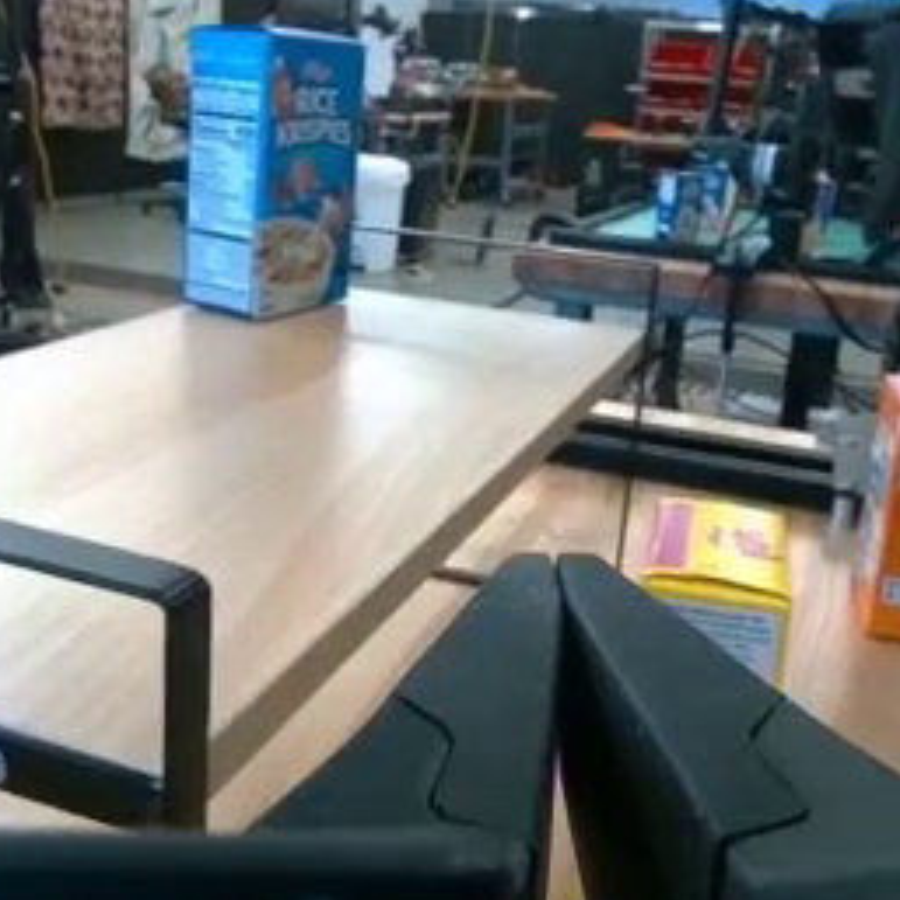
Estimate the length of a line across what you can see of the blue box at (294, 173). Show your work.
Physical size ~ 7.4 cm
Edge pixels: (190, 170), (354, 175)
Size in the image = sqrt((354 - 190)**2 + (175 - 170)**2) = 164 px
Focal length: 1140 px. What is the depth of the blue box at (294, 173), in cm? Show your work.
Distance from the camera = focal length * physical size / size in the image = 1140 * 7.4 / 164 = 51.4 cm
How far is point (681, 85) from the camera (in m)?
4.388
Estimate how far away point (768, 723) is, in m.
0.071
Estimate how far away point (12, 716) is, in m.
0.189
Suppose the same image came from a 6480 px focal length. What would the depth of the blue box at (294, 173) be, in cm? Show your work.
Distance from the camera = focal length * physical size / size in the image = 6480 * 7.4 / 164 = 292.4 cm
